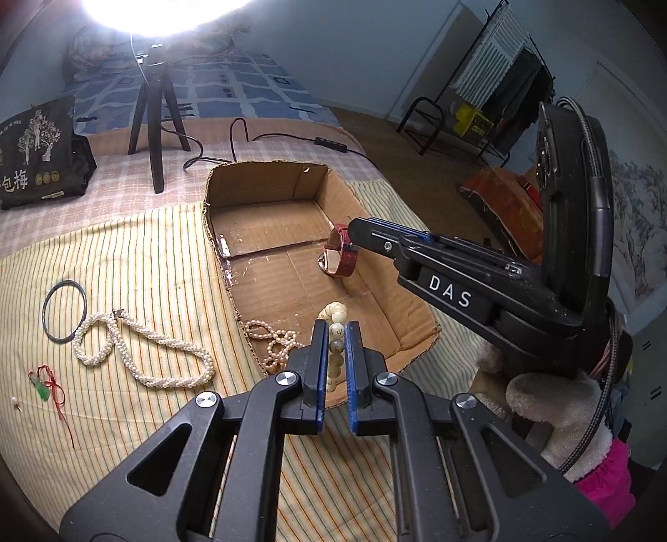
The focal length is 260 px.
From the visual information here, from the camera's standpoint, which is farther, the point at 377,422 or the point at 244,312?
the point at 244,312

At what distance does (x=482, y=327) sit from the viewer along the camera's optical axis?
77mm

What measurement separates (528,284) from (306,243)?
0.259m

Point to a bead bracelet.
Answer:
[337, 323]

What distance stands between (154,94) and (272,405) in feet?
1.175

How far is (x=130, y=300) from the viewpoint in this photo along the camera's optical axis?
0.628 ft

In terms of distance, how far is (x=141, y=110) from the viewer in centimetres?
24.2

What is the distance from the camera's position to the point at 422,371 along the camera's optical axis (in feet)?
0.883

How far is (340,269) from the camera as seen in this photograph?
262 mm

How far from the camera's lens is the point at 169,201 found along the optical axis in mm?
278

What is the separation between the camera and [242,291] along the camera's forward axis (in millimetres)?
245

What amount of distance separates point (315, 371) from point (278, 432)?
0.086 ft

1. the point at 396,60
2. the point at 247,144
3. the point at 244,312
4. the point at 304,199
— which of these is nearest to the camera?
the point at 244,312

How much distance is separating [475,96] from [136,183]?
2.163 metres

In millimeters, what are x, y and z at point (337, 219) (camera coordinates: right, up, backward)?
(4, 58, -337)

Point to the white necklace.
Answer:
(141, 350)

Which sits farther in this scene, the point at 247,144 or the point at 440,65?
the point at 440,65

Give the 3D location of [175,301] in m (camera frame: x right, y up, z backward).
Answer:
(-0.153, -0.036, -0.213)

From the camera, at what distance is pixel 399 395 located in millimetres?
71
